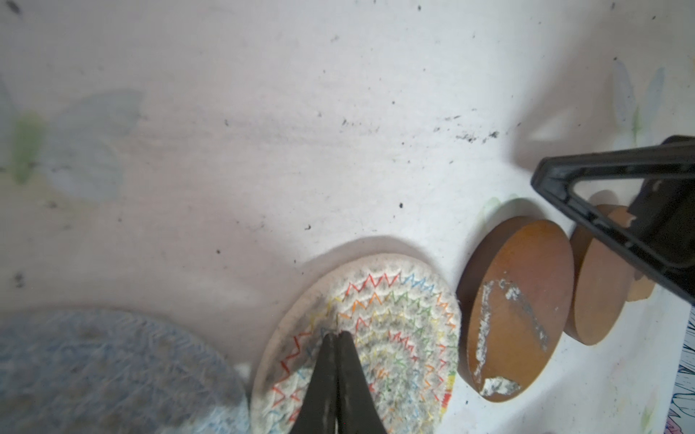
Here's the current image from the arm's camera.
Approach-axis distance from fingertips to the stitched coaster at pixel (395, 338), please. (in centimetres)
1.3 cm
Find the left/right offset of the stitched coaster at pixel (395, 338) relative to the tips of the gripper.
A: left 2.7 cm
B: right 2.7 cm
B
